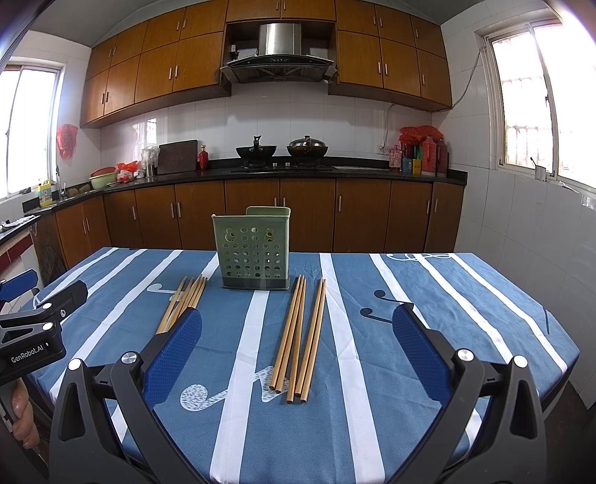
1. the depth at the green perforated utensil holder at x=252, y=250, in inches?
Roughly 15.5 inches
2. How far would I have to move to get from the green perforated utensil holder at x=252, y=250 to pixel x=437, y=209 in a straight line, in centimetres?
Roughly 173.5 centimetres
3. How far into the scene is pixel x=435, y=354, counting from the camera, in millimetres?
Roughly 68 millimetres
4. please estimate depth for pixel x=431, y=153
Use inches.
Roughly 63.6 inches
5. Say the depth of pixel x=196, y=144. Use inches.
Roughly 71.5 inches
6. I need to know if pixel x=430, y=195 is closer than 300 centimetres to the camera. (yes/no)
Yes
